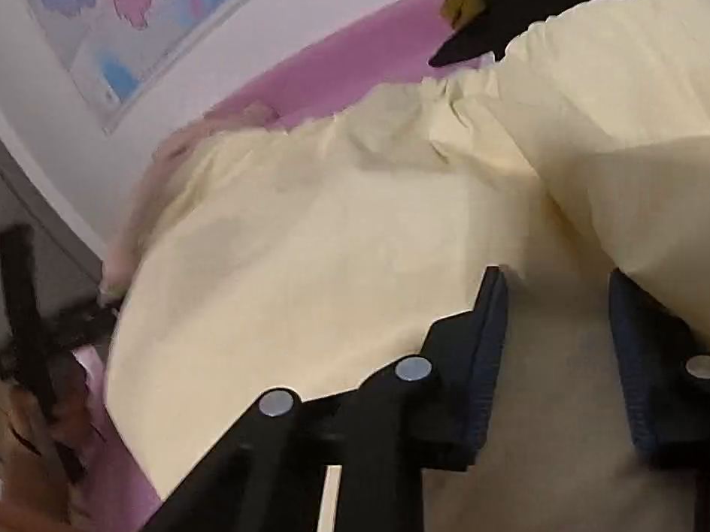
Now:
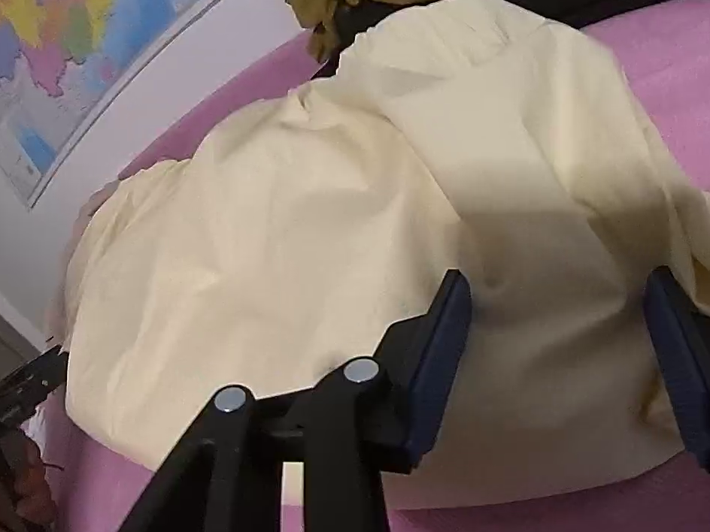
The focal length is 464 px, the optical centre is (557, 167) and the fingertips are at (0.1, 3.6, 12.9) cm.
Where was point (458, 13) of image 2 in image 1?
[676, 15]
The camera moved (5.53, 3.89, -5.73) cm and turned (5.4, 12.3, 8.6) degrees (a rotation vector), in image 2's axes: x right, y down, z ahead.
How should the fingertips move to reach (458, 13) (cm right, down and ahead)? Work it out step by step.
Same point in image 1: (676, 15)
Lens distortion: too large to triangulate
Depth ≈ 23.3 cm
Right of the camera ≈ -5.3 cm
Down from the camera ≈ -8.2 cm
From the fingertips = (right, down, depth) - fingertips = (-5.3, -8.2, 23.3) - (0.1, 3.6, 12.9) = (-5.4, -11.8, 10.4) cm
Is that point where the fingertips would close? no
